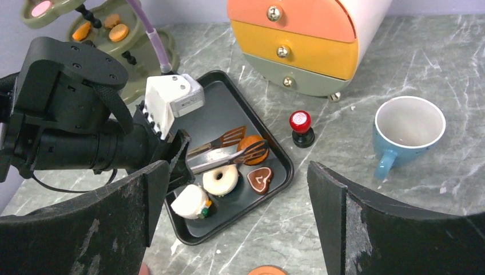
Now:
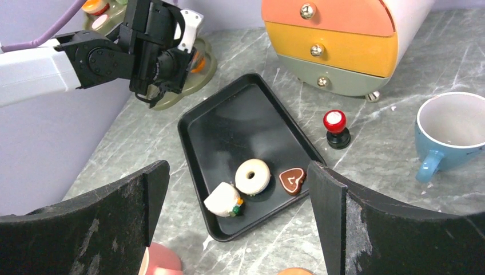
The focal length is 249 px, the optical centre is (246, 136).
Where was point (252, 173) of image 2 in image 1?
[220, 173]
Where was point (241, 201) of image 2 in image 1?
[210, 202]
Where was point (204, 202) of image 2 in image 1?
[171, 205]
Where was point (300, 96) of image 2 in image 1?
[266, 95]
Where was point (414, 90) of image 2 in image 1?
[371, 91]
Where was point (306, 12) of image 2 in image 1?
[273, 14]
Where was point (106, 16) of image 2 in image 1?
[49, 3]
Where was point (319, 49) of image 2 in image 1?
[285, 51]
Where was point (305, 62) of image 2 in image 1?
[271, 62]
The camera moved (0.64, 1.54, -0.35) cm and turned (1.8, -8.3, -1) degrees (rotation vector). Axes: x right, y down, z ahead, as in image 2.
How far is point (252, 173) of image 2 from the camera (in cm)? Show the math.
Same point in image 1: (220, 173)
Lens distortion: small
With the camera's turn undone = (220, 173) rotated by (-1.8, 8.3, 1) degrees = (255, 181)
Disparity in y = 181 − 173 = 8 px, too small to triangulate
Estimated depth ≈ 47.6 cm
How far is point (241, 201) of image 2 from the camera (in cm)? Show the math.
Same point in image 1: (210, 202)
Lens distortion: small
With the camera's turn undone = (210, 202) rotated by (-1.8, 8.3, 1) degrees = (245, 209)
Disparity in y = 209 − 201 = 8 px, too small to triangulate
Estimated depth ≈ 45.8 cm
